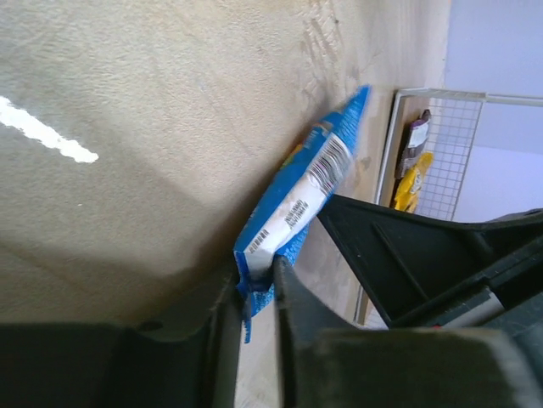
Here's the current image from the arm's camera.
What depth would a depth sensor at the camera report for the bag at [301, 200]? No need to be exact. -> approx. 14 centimeters
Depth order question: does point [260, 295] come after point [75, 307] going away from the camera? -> yes
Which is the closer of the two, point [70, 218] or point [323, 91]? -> point [70, 218]
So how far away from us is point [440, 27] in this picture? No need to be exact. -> approx. 49 centimeters
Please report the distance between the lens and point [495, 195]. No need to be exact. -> approx. 78 centimeters
